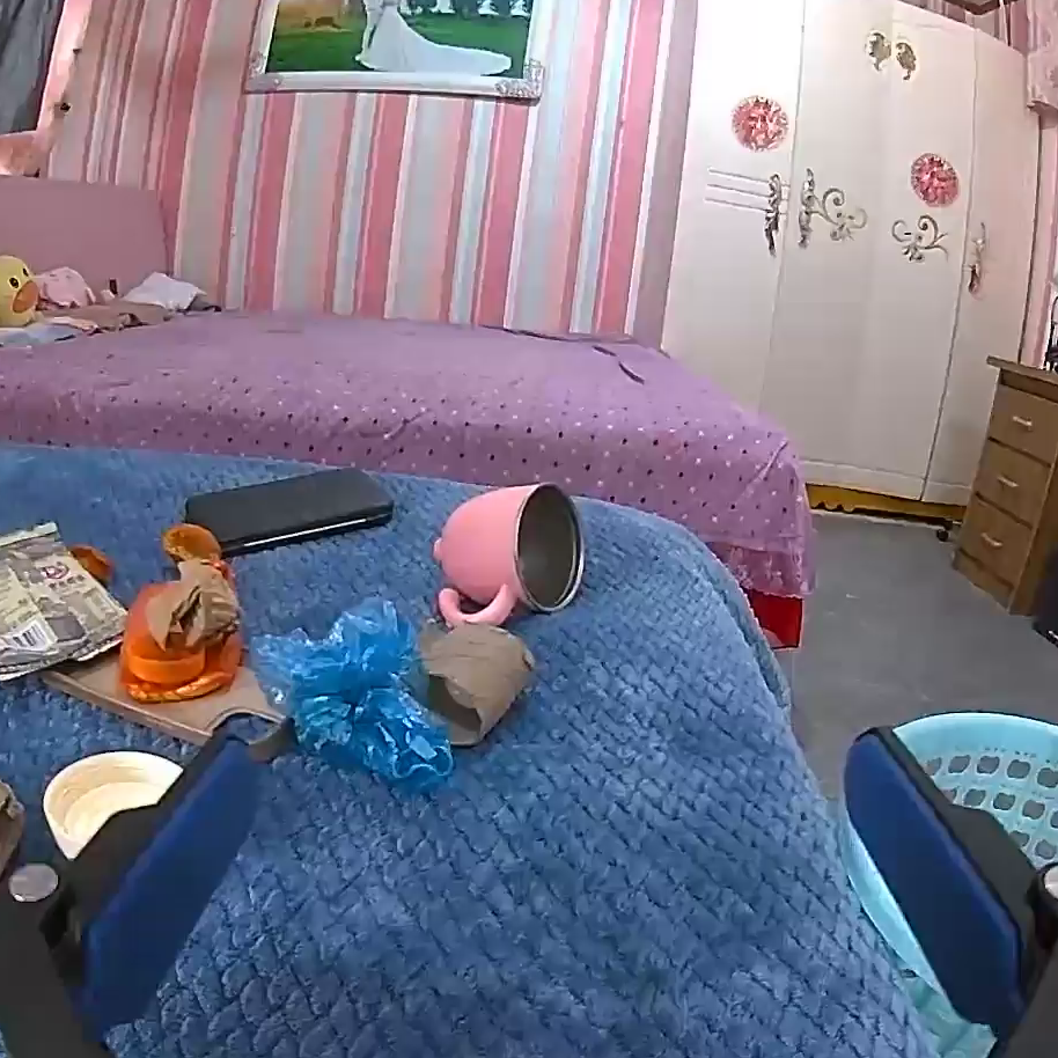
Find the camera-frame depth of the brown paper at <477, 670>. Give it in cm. 31.6 cm from the camera.
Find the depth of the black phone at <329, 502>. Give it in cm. 52.8 cm from the camera.
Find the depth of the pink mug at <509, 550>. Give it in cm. 40.2 cm from the camera.
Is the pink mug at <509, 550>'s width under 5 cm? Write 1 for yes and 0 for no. 0
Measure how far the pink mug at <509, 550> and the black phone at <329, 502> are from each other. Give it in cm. Best guess: 19.5 cm.
